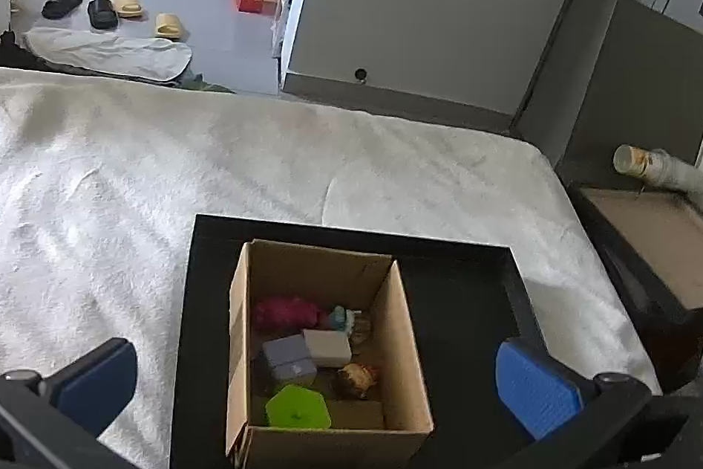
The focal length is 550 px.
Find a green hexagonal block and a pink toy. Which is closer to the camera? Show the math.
Green hexagonal block: at (295, 406), depth ≈ 45.8 cm
Pink toy: at (280, 310), depth ≈ 56.4 cm
Depths: 45.8 < 56.4
Closer: green hexagonal block
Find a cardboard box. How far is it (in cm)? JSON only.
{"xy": [329, 353], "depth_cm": 54.4}
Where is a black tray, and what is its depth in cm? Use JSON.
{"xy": [511, 278], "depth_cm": 71.2}
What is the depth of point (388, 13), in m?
1.86
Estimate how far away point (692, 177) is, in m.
1.10
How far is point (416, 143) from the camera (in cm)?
97.3
